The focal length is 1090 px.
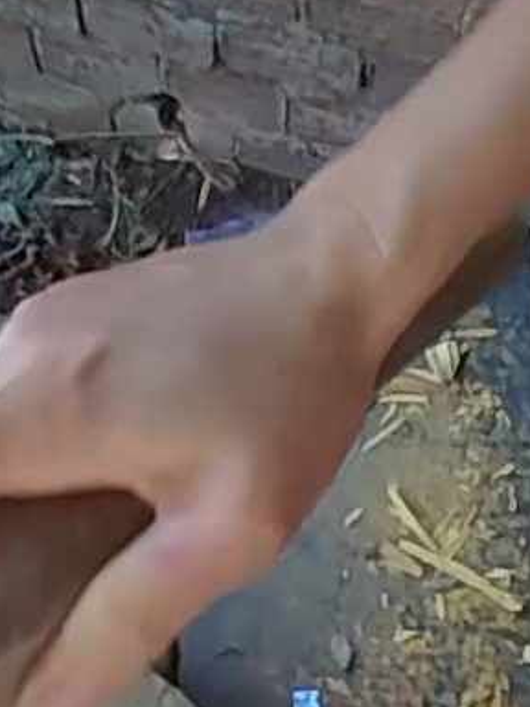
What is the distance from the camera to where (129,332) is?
9.60 inches

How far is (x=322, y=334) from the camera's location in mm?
258

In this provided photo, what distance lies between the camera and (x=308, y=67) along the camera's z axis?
4.150ft

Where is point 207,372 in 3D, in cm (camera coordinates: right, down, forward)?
(-1.3, 0.4, 24.3)

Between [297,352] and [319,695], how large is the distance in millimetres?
437

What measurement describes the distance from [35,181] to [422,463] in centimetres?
97.1

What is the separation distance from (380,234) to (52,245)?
1163 millimetres

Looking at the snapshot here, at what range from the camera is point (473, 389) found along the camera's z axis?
2.363 feet

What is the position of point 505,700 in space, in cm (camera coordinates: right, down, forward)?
(13.8, 19.7, 65.1)

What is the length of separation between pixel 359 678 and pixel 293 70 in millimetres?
825

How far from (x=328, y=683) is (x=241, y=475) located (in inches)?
17.91

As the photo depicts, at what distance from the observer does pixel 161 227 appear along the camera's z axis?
146.6 centimetres

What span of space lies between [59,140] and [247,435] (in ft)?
4.566

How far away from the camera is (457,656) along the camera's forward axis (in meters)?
0.663

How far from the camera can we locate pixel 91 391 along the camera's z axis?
0.775 ft

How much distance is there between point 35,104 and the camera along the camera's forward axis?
4.974ft

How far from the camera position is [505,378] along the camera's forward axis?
725 millimetres

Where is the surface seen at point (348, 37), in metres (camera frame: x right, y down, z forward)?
(0.095, -0.357, 1.202)
